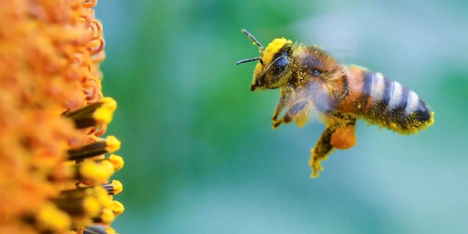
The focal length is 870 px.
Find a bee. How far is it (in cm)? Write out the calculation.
Position in the image: (333, 94)
Endpoints: (238, 62), (425, 127)
Apparent size = √((425 − 238)² + (127 − 62)²) = 198 px
Actual size ≈ 1.4 cm
Depth = focal length × actual size / apparent size = 870 × 1.4 / 198 = 6.2 cm
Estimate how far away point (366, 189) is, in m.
0.08
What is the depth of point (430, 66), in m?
0.08
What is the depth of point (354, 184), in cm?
7.8
